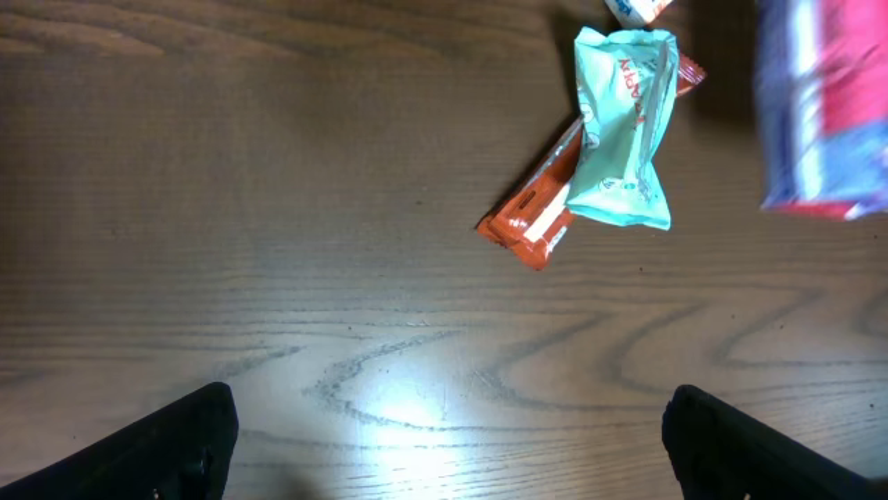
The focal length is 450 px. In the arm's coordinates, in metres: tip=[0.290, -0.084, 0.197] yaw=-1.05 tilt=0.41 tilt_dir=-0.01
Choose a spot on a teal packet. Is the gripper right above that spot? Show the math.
Teal packet: at (627, 61)
Spot straight below the gripper: (378, 269)
Gap right in the picture ≈ 0.142 m
Gap up in the picture ≈ 0.127 m
Picture right, in the arm's axes = (cos(yaw), sin(yaw)) = (cos(-1.05), sin(-1.05)) = (0.498, -0.867)
Picture up, in the arm's axes = (-sin(yaw), cos(yaw)) = (0.867, 0.498)
Move = gap right · picture right + gap up · picture up = 0.142 · (0.498, -0.867) + 0.127 · (0.867, 0.498) = (0.181, -0.060) m
Target = tip + move = (0.290, -0.084) + (0.181, -0.060) = (0.471, -0.144) m
Distance to move = √(0.181² + (-0.060)²) = 0.191 m
Lined up (within 0.02 m)? 0.191 ≥ 0.02, so no
